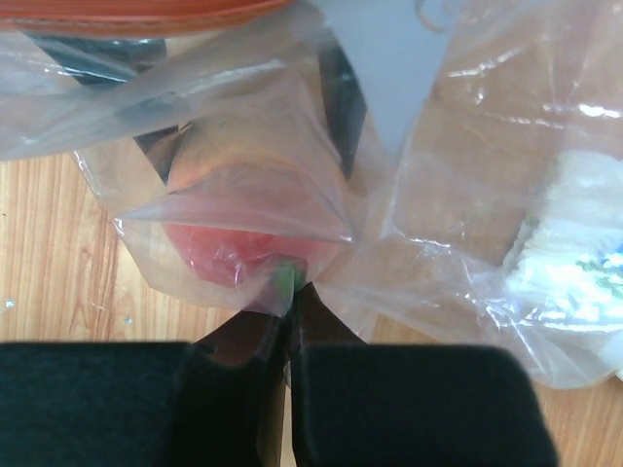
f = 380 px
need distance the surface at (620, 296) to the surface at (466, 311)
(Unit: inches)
2.6

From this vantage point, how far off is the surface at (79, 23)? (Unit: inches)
3.1

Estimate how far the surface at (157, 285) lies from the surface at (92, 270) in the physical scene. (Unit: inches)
1.3

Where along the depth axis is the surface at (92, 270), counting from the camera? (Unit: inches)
7.3

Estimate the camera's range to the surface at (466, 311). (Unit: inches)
7.5

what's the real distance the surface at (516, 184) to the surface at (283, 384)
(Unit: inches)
6.9

